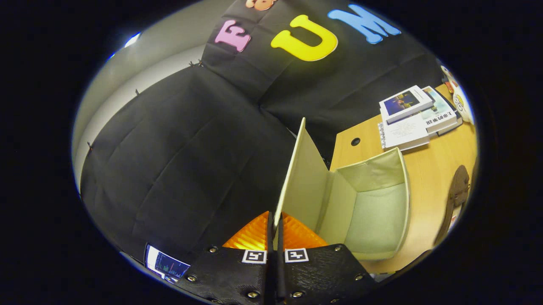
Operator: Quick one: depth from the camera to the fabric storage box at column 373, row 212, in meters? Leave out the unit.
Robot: 0.329
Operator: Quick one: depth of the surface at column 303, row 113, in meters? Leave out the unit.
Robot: 0.877
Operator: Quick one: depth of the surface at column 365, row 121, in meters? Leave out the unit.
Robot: 0.630
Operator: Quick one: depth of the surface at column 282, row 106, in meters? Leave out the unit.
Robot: 0.903
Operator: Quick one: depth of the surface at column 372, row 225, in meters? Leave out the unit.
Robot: 0.297
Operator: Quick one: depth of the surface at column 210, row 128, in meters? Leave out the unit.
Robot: 0.737
